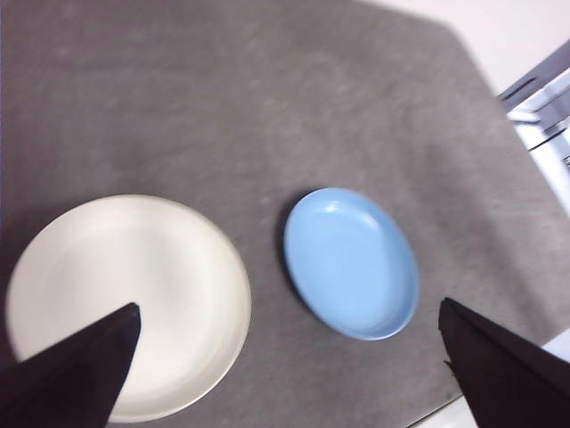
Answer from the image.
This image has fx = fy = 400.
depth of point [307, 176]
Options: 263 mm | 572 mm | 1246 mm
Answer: 572 mm
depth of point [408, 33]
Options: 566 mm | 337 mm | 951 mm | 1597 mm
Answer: 951 mm
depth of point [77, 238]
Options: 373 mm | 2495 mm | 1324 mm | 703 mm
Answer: 373 mm
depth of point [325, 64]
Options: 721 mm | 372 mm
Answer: 721 mm
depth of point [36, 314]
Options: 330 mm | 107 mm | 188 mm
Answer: 330 mm
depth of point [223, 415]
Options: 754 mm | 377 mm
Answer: 377 mm
